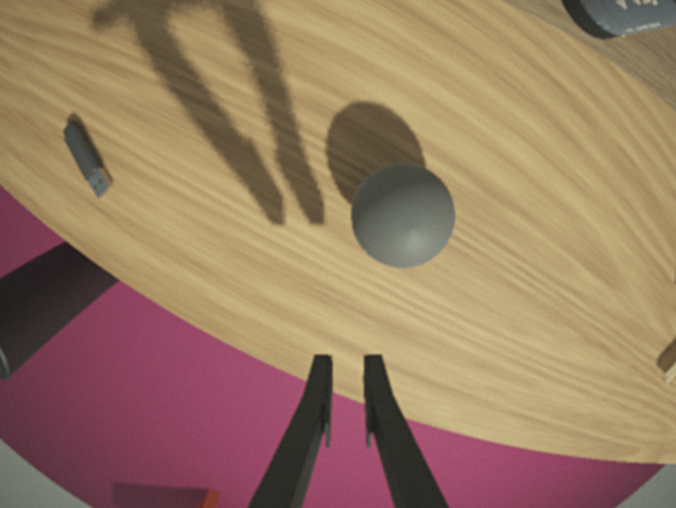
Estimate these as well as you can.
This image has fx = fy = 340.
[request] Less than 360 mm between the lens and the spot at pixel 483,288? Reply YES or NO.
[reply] YES
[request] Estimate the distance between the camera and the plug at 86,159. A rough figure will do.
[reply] I'd say 141 mm.
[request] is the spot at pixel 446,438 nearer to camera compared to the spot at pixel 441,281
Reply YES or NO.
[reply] NO
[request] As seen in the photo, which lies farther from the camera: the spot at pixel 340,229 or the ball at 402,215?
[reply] The spot at pixel 340,229 is further away.
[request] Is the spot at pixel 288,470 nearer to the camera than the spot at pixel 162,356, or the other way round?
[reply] The spot at pixel 288,470 is nearer.
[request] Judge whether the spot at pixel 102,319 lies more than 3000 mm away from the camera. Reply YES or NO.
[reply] NO
